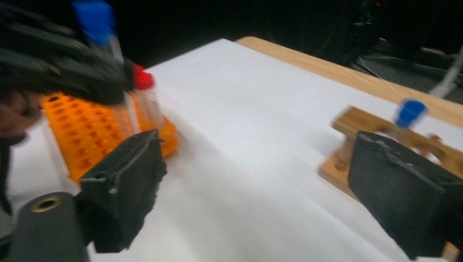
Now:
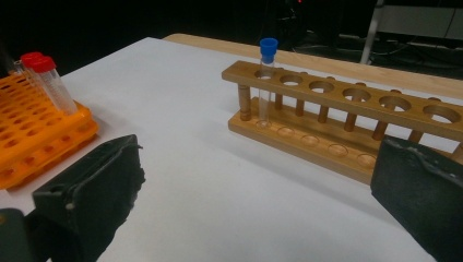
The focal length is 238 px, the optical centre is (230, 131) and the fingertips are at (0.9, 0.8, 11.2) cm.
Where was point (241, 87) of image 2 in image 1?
[350, 139]
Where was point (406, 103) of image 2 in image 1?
out of view
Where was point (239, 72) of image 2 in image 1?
[354, 124]
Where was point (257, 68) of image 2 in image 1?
[378, 123]
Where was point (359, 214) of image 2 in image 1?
out of view
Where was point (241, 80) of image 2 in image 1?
[353, 133]
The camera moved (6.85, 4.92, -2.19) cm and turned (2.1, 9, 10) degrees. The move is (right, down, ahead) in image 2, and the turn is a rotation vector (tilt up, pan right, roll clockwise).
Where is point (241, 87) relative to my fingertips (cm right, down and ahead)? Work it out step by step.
Match in image 1: (350, 139)
Lens distortion: small
Without the rotation = (350, 139) rotated by (-2.1, -9, -10) degrees = (307, 130)
Shift in x = 307 - 241 = 66 px
Pixels from centre = 307 - 230 = 77 px
Depth = (focal length * move right - pixels from centre * move ahead) / shift = (238 * 6.85 - 77 * (-2.19)) / 66 = (1630.3 - (-168.63)) / 66 = 1798.93 / 66 = 27.3 cm
Right of the camera = (x - centre x) * depth / focal length = (241 - 230) * 27.3 / 238 = 1.3 cm
Down from the camera = (y - centre y) * depth / focal length = (87 - 131) * 27.3 / 238 = -5.0 cm
From the fingertips = (right, down, depth) - fingertips = (1.3, -5.0, 27.3) - (0.9, 0.8, 11.2) = (0.4, -5.8, 16.1) cm
Would the fingertips close on that exact spot? no
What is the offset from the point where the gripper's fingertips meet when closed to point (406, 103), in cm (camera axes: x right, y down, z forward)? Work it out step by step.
Match in image 1: out of view, so can't triangulate
Depth: about 19.1 cm
Right of the camera: about 14.3 cm
Down from the camera: about -2.3 cm
From the fingertips = (right, down, depth) - fingertips = (14.3, -2.3, 19.1) - (0.9, 0.8, 11.2) = (13.4, -3.1, 7.9) cm
Would the fingertips close on that exact spot? no
